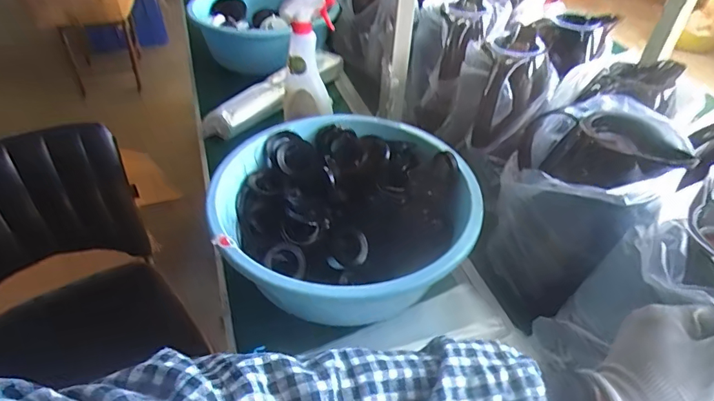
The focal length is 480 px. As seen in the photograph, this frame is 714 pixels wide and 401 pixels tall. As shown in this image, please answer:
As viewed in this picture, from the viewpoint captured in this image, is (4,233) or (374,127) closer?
(374,127)

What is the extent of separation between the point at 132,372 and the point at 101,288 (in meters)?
0.884

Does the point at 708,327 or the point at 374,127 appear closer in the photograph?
the point at 708,327

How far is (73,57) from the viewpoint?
2.194 m

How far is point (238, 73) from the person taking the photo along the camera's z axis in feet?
3.726

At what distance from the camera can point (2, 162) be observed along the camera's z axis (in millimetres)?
830

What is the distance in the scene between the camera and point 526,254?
0.647m

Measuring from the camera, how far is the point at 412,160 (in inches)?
27.95

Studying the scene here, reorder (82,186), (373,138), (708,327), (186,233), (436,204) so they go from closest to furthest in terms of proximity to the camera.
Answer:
1. (708,327)
2. (436,204)
3. (373,138)
4. (82,186)
5. (186,233)

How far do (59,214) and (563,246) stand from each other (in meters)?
1.028

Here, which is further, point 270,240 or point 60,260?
point 60,260

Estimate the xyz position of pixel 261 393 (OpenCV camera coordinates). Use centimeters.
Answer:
(-5.8, 11.8, 29.2)

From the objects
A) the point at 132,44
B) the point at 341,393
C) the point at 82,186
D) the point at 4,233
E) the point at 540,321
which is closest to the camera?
the point at 341,393

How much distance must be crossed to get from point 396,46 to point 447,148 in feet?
0.556

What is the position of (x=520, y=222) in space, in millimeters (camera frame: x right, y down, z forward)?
(217, 29, 634)

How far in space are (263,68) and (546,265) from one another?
2.551ft

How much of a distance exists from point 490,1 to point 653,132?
0.404m

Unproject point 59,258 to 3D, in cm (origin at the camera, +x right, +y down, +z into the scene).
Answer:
(-62.9, 12.2, 100.9)

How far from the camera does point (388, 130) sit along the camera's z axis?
765 millimetres

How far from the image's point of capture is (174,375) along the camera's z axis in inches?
10.91

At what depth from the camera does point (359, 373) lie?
0.329 m

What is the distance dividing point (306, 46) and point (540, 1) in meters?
0.460

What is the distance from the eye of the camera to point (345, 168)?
69.7cm
